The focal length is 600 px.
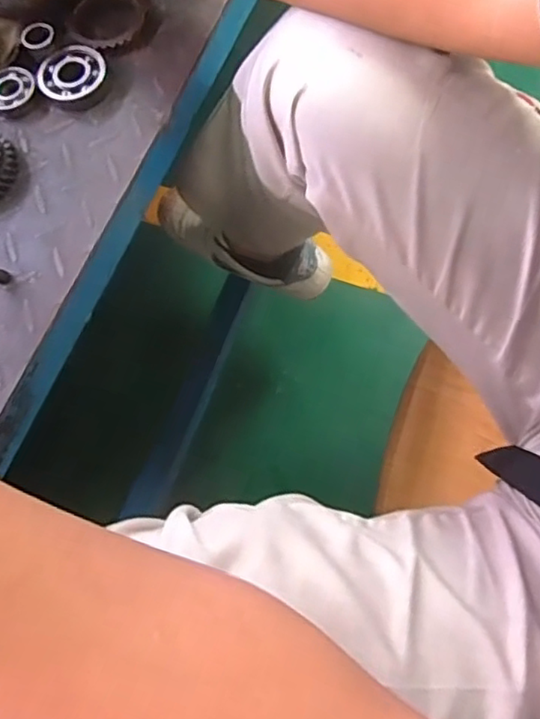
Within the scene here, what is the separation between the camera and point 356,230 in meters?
0.427

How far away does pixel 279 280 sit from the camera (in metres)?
0.788

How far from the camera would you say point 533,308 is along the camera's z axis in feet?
1.335

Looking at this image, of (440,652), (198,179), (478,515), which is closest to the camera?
(440,652)

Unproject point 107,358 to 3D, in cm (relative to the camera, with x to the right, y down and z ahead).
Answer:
(-23.8, -1.1, 95.0)

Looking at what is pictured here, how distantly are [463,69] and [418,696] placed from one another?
353 millimetres

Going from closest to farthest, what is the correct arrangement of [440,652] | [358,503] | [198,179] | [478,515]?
[440,652] < [478,515] < [198,179] < [358,503]

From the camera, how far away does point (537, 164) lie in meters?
0.363

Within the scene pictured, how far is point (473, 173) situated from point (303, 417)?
69.6 cm

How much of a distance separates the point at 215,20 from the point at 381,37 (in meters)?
0.182

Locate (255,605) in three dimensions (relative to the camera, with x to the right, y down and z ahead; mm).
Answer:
(-3, 98, 275)

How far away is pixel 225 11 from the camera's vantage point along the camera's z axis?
1.504 ft

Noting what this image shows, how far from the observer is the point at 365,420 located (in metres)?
1.000

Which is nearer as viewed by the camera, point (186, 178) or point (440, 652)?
point (440, 652)

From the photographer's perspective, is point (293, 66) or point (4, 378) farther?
point (4, 378)

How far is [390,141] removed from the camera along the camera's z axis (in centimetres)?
35.7

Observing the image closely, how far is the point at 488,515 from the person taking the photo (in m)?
0.445

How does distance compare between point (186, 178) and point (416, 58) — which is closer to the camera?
point (416, 58)

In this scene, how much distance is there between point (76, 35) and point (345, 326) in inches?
25.05

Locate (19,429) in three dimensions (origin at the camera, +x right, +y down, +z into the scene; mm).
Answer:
(-161, 40, 431)

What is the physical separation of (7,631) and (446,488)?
1.556 feet

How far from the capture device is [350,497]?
1003 mm

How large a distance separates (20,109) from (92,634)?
388 millimetres
